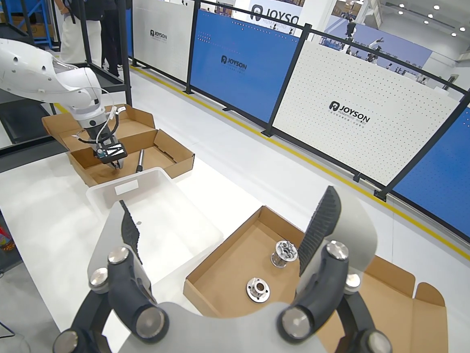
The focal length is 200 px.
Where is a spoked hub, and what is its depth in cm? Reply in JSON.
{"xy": [285, 252], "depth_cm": 49.3}
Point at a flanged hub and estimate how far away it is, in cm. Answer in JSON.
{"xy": [258, 289], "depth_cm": 45.9}
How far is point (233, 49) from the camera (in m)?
2.123
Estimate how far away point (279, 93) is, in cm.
200.9
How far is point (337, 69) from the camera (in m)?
1.612
